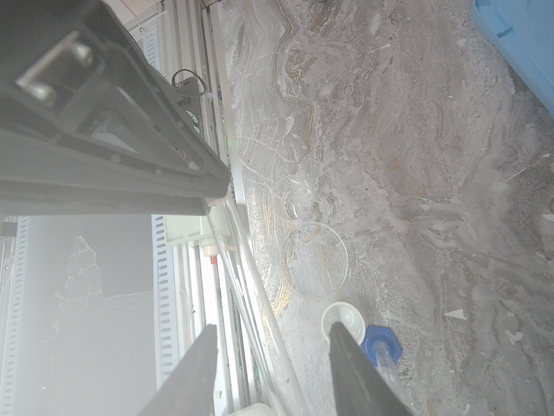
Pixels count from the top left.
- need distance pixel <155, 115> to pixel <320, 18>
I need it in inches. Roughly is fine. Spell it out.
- Fifteen inches.
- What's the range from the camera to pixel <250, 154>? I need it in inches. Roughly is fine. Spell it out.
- Fourteen inches.
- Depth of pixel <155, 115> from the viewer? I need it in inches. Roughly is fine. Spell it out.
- Four inches.
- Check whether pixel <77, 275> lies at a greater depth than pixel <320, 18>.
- Yes.
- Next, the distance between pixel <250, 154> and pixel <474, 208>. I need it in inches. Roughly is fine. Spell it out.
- Eleven inches.
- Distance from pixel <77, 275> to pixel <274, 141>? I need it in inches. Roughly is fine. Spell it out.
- Seventeen inches.
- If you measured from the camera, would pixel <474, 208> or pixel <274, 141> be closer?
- Pixel <474, 208>.
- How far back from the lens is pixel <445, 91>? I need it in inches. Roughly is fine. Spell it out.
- Eleven inches.
